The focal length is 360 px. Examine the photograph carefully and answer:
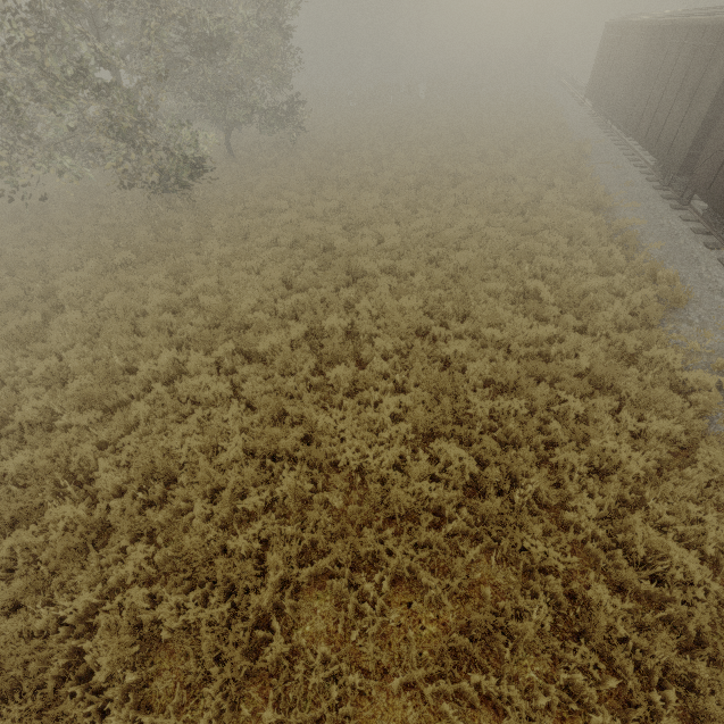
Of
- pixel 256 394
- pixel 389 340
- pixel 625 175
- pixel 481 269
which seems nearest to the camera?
pixel 256 394

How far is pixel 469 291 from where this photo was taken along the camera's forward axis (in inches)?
375

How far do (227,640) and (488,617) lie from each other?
10.1ft

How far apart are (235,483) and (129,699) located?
2.68 m

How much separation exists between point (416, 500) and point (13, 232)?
18651mm

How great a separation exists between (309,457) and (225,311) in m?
5.45

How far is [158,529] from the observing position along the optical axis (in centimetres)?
557

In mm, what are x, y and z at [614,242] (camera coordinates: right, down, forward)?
(8166, -3866, 11793)

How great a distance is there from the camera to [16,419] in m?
6.87

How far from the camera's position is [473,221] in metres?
13.0

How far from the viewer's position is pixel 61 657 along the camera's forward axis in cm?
443

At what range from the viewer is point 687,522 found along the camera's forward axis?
5.16 m

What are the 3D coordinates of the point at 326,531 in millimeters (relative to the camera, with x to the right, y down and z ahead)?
(-544, 2595, 5577)

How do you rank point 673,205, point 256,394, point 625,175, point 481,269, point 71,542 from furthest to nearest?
point 625,175 > point 673,205 > point 481,269 > point 256,394 > point 71,542

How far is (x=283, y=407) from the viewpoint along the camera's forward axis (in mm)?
6994

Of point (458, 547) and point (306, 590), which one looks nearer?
point (306, 590)

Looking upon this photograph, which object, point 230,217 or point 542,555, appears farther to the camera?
point 230,217

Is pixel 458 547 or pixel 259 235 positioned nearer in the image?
pixel 458 547

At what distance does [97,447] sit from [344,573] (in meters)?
5.28

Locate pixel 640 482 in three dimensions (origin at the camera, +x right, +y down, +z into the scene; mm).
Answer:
(4515, 1955, 5915)

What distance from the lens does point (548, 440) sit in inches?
251

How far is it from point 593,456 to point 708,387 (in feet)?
9.54

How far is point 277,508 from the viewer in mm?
5825
